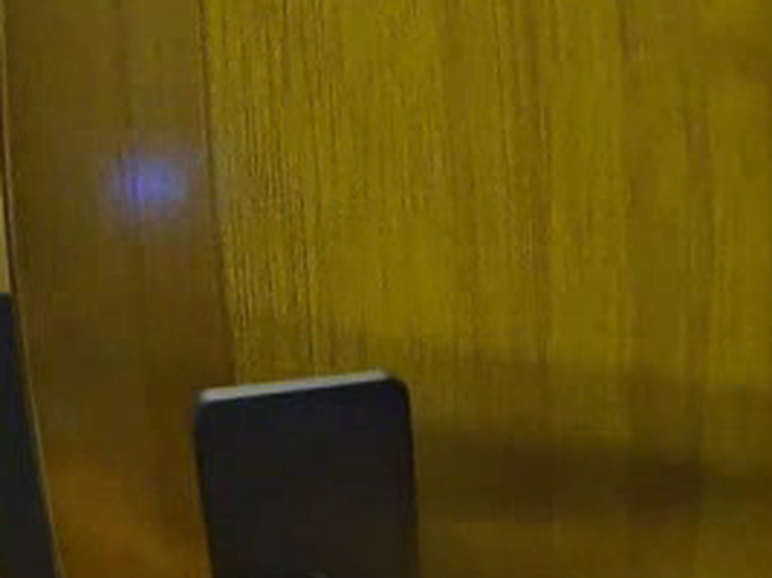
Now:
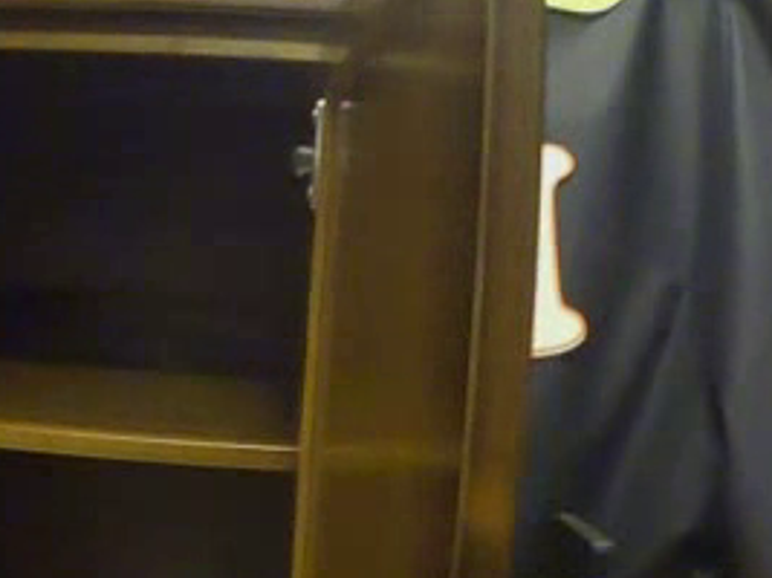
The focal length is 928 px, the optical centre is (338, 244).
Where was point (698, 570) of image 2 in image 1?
out of view
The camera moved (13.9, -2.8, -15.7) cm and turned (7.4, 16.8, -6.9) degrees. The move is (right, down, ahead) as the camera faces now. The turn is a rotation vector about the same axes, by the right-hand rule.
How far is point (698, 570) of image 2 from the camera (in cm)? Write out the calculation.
Match in image 1: out of view, so can't triangulate
Depth ≈ 107.9 cm
